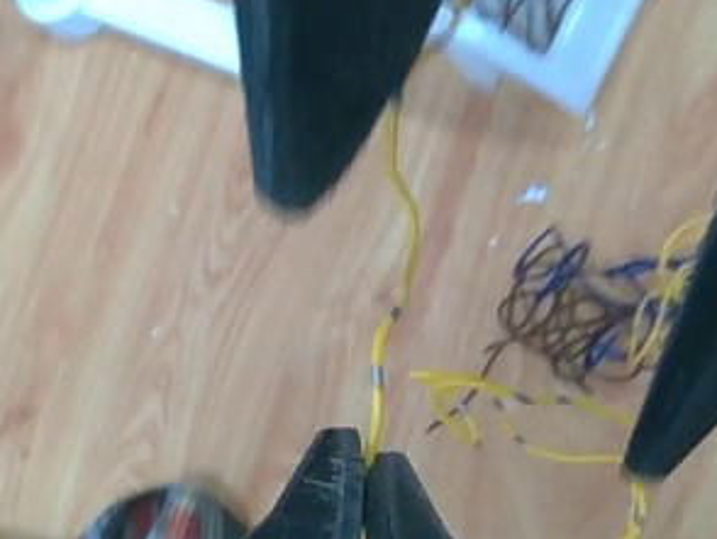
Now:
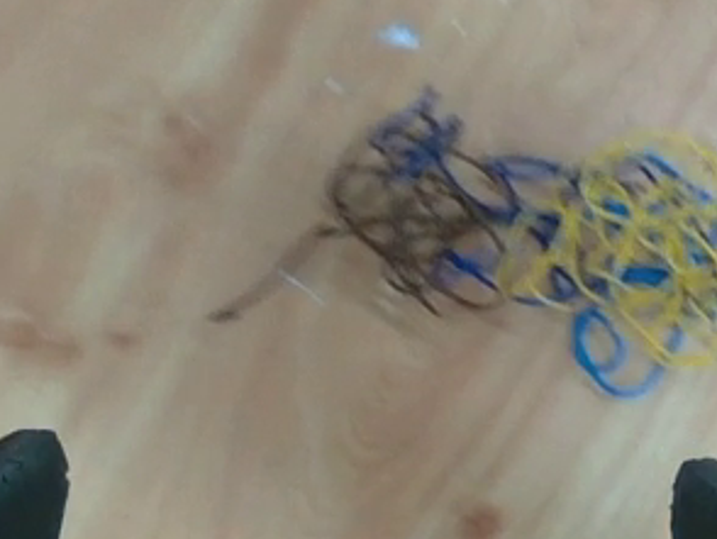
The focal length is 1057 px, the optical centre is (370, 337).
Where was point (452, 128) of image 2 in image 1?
[581, 250]
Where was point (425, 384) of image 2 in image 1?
[605, 452]
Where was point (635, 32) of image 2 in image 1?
[714, 145]
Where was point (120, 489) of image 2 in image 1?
out of view
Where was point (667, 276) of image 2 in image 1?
out of view
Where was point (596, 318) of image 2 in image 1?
out of view
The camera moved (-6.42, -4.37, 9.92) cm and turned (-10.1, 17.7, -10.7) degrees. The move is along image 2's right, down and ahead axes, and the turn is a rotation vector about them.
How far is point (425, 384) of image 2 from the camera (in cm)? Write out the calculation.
Same point in image 1: (605, 452)
Lens distortion: small
Without the rotation = (605, 452) rotated by (10.1, -17.7, 10.7) degrees = (268, 275)
Shift in x = 268 - 425 = -157 px
Pixels from centre = 268 - 370 = -102 px
Depth = (focal length * move right - pixels from centre * move ahead) / shift = (1057 * (-6.42) - (-102) * 9.92) / (-157) = (-6785.94 - (-1011.84)) / (-157) = -5774.1 / (-157) = 36.8 cm
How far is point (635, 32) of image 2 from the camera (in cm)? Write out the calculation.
Same point in image 1: (714, 145)
Lens distortion: small
Without the rotation = (714, 145) rotated by (10.1, -17.7, 10.7) degrees = (430, -2)
Shift in x = 430 - 635 = -205 px
Pixels from centre = 430 - 370 = 60 px
Depth = (focal length * move right - pixels from centre * move ahead) / shift = (1057 * (-6.42) - 60 * 9.92) / (-205) = (-6785.94 - 595.2) / (-205) = -7381.14 / (-205) = 36.0 cm
